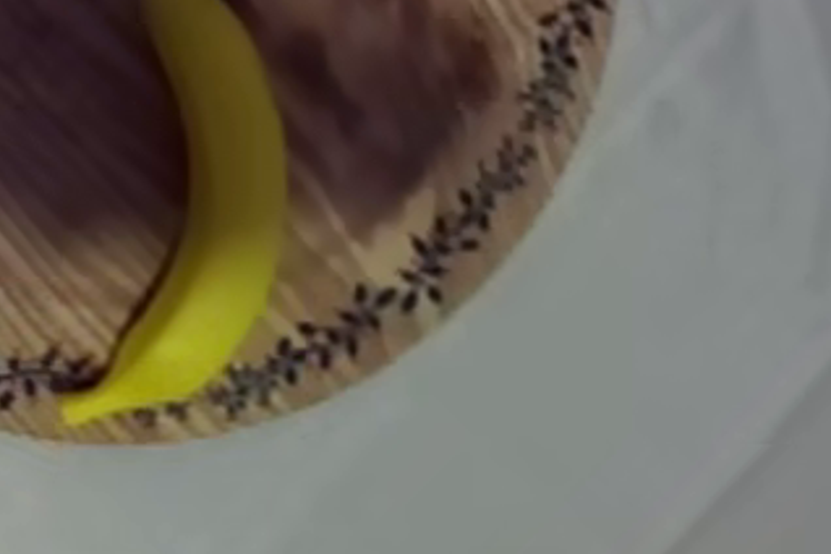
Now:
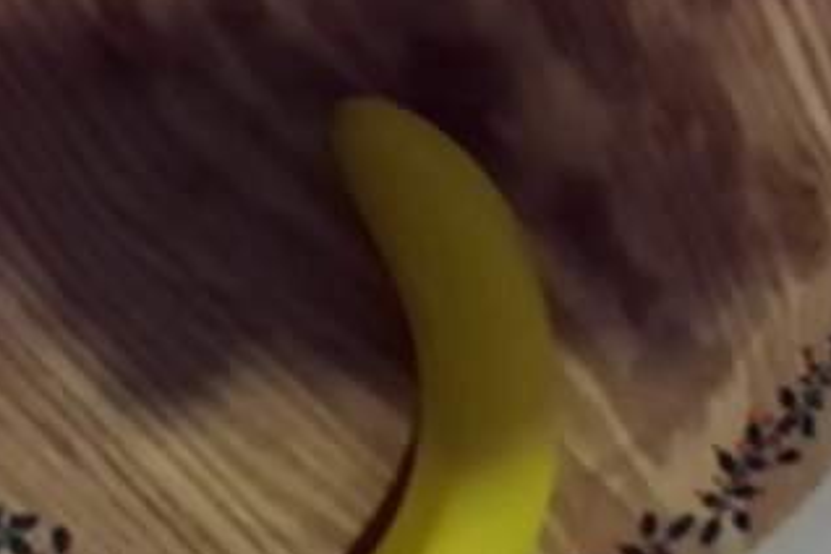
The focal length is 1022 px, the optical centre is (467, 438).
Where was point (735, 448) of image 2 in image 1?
[426, 236]
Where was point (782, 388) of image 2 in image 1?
[462, 190]
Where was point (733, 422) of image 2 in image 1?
[424, 216]
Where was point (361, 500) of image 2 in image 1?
[143, 270]
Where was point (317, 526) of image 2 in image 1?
[110, 290]
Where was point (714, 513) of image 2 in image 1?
[412, 287]
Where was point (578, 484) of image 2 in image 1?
[305, 261]
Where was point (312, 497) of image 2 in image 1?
[107, 267]
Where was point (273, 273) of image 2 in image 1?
[88, 94]
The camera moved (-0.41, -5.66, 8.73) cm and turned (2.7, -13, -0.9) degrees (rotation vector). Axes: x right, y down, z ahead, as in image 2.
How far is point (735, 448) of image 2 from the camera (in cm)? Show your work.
In image 1: (426, 236)
Lens distortion: small
Corrected for the turn = (426, 236) rotated by (-2.7, 13, 0.9) degrees = (662, 284)
Shift in y = 284 - 448 = -164 px
Pixels from centre = 284 - 438 = -154 px
Depth = (focal length × move down - pixels from centre × move ahead) / shift = (1022 × (-5.66) - (-154) × 8.73) / (-164) = (-5784.52 - (-1344.42)) / (-164) = -4440.1 / (-164) = 27.1 cm
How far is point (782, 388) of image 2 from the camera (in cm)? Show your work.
In image 1: (462, 190)
Lens distortion: too large to triangulate
Estimated depth ≈ 26.1 cm
